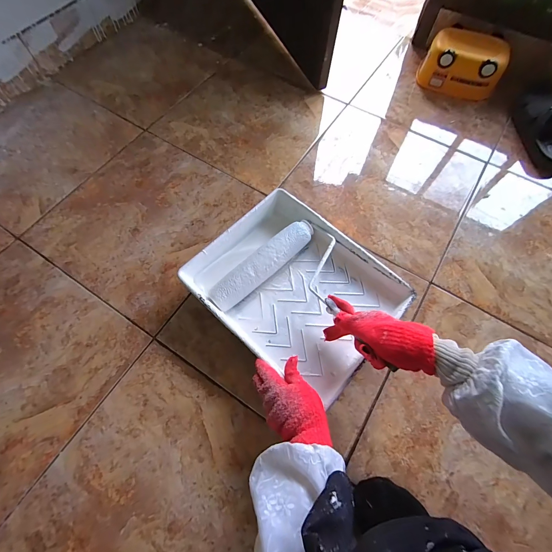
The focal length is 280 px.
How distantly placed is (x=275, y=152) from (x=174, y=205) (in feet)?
0.96

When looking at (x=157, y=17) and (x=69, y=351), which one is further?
(x=157, y=17)

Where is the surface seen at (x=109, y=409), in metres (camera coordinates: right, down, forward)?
(-0.291, 0.233, 0.496)

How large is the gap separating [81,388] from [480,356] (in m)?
0.63

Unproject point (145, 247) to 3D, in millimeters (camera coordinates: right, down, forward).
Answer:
(-286, -62, 623)

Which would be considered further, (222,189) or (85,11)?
(85,11)

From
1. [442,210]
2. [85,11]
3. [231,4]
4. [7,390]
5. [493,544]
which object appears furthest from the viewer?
[231,4]

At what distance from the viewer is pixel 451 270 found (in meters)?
0.61

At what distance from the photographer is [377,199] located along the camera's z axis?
685 mm

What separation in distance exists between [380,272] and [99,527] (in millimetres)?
617

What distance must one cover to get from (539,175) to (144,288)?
99.4 cm

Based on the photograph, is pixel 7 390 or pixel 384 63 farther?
pixel 384 63

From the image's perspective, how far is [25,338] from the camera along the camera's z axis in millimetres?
542

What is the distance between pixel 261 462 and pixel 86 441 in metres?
0.32

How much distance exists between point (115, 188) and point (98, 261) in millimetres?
196

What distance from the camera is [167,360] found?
0.53 m

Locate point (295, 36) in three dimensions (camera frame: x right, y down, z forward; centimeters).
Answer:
(5.6, -71.0, 84.2)

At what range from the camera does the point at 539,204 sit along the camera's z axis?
0.67 m

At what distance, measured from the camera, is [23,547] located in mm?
421

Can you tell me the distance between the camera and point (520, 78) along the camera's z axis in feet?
2.61

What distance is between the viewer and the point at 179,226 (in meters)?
0.65

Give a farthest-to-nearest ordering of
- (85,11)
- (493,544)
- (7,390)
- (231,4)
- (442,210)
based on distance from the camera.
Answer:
(231,4) → (85,11) → (442,210) → (7,390) → (493,544)

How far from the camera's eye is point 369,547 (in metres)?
0.19
